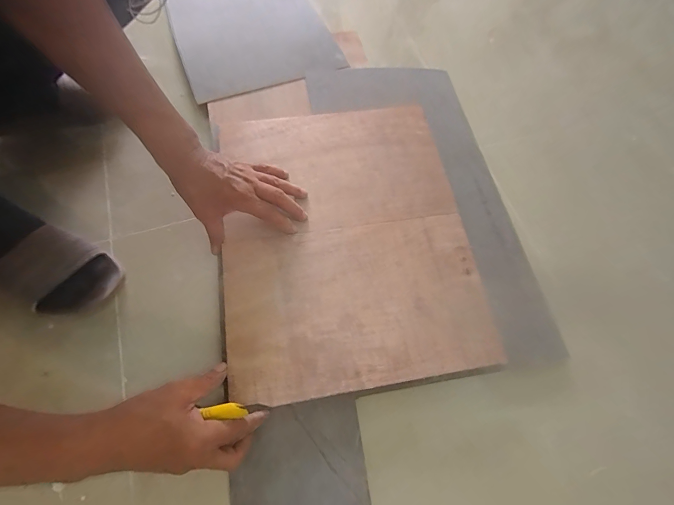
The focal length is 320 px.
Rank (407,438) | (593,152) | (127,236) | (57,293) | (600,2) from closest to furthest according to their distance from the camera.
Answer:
1. (57,293)
2. (127,236)
3. (407,438)
4. (593,152)
5. (600,2)

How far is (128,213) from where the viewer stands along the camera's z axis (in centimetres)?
47.1

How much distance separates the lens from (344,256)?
0.425 metres

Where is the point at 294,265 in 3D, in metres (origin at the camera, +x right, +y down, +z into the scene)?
(-0.056, 0.017, 0.416)

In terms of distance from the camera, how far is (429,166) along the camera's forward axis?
0.486 meters

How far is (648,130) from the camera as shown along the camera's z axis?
586 mm

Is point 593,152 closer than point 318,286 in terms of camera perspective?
No

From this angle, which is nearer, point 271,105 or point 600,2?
point 271,105

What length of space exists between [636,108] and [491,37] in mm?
324

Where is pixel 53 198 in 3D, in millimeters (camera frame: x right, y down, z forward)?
(-413, -80, 463)

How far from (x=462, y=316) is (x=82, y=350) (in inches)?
18.80

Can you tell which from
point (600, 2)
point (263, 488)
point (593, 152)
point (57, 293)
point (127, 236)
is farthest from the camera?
point (600, 2)

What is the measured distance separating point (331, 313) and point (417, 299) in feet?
0.365

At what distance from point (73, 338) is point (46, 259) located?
0.105 metres

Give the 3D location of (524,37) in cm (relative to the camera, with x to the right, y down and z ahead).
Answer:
(40.2, -46.3, 68.2)

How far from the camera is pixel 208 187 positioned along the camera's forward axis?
37.8 cm

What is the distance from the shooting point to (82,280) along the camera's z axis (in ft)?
1.327

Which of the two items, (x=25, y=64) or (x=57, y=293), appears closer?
(x=57, y=293)

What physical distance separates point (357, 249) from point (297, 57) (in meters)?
0.404

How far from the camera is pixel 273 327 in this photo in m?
0.387

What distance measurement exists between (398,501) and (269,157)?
1.820 ft

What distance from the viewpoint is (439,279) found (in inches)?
16.48

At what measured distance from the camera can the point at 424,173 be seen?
1.578 ft
